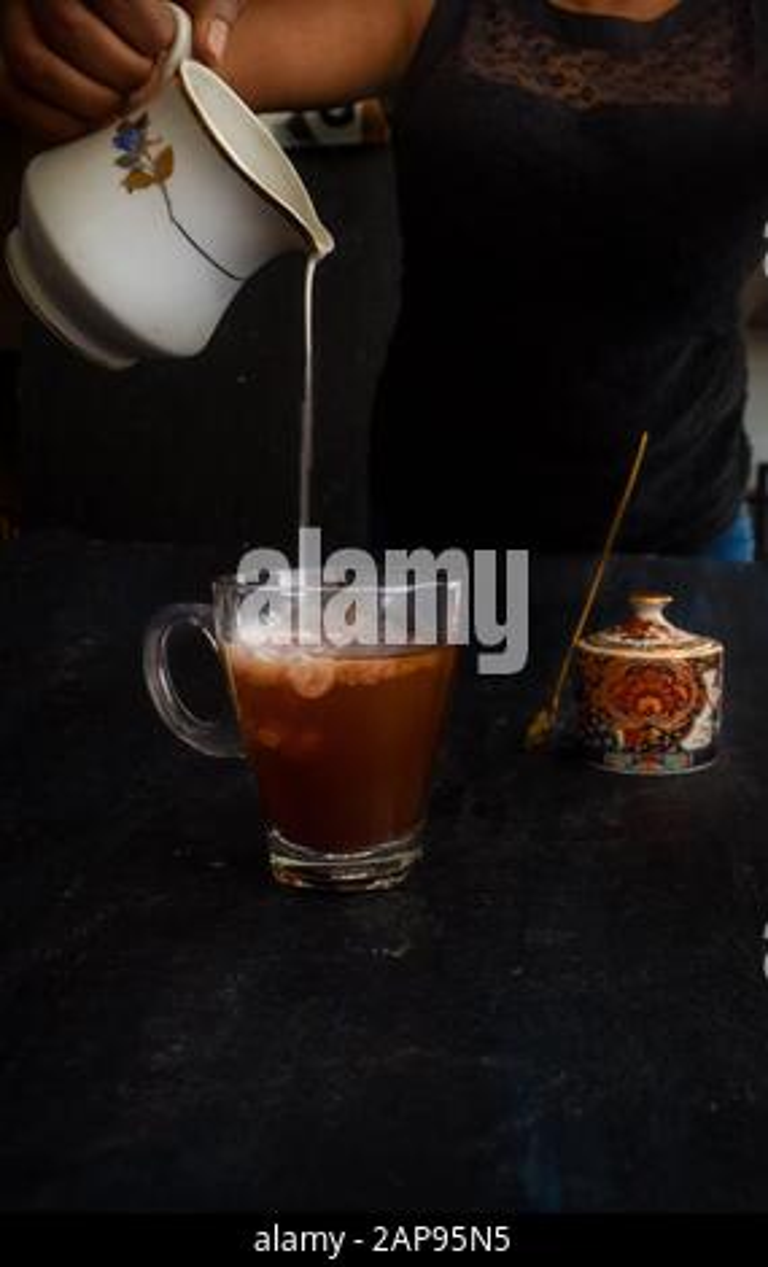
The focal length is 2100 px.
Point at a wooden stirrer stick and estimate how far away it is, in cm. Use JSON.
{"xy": [553, 704], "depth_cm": 86.9}
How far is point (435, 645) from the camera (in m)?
0.72
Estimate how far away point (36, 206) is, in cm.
81.3
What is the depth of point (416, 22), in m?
1.08
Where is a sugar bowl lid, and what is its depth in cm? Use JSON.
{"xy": [648, 632], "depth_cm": 87.6}
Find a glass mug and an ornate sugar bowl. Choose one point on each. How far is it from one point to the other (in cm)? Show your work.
Glass mug: at (324, 718), depth ≈ 69.8 cm
Ornate sugar bowl: at (648, 694), depth ≈ 85.2 cm
Gap in the image plane ≈ 12.7 cm
Depth gap = 85.2 - 69.8 = 15.4 cm
Straight-line distance = sqrt(gap in the image plane^2 + depth gap^2) = sqrt(12.7^2 + 15.4^2) = 20.0 cm
